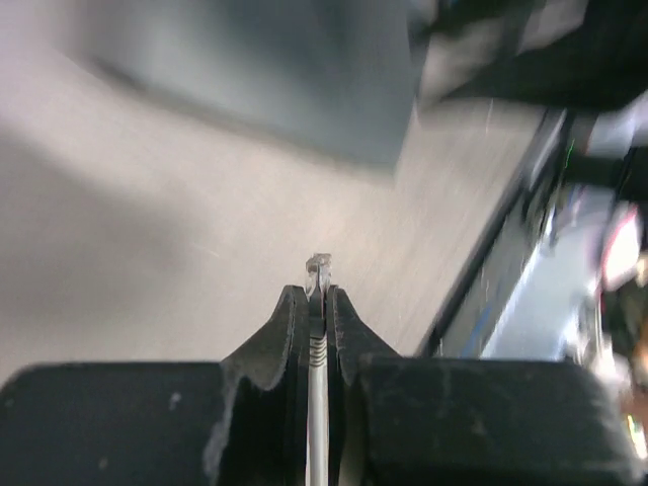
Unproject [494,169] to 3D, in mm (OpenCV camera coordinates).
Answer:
(165, -74, 385)

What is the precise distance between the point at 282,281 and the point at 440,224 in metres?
0.169

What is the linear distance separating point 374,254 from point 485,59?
16.0 cm

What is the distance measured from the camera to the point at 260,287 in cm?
22.3

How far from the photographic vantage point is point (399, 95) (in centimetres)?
22.0

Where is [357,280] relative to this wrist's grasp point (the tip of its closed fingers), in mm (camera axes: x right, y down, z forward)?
(27, 7, 134)

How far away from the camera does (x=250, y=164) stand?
19.8cm

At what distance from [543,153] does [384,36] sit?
1.084 feet

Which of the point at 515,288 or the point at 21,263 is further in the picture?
the point at 515,288

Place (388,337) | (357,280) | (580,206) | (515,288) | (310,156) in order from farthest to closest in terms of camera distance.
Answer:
1. (580,206)
2. (515,288)
3. (388,337)
4. (357,280)
5. (310,156)

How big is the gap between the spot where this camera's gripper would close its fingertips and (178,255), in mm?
75

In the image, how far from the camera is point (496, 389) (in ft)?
0.107

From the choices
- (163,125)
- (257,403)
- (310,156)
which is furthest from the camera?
(310,156)

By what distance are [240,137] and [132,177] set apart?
0.053m

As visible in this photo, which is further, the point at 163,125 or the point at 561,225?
the point at 561,225

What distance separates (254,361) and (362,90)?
0.532 feet

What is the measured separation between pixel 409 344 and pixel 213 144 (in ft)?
0.854

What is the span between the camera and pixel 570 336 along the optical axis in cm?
82.2

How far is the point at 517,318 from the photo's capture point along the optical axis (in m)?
0.548

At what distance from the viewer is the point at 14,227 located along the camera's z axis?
13.9cm

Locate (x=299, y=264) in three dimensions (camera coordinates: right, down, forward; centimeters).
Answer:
(-1.5, 1.2, 23.9)

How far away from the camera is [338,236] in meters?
0.257

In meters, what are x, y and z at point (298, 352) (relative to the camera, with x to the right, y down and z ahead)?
(-0.006, 0.023, 0.086)

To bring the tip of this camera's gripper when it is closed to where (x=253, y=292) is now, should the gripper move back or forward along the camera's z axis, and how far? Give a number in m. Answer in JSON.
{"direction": "forward", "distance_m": 0.072}

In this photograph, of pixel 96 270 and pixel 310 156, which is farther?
pixel 310 156

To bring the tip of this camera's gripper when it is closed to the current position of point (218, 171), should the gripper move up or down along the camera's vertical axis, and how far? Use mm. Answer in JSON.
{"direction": "up", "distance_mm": 53}

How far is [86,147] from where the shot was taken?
0.147 meters
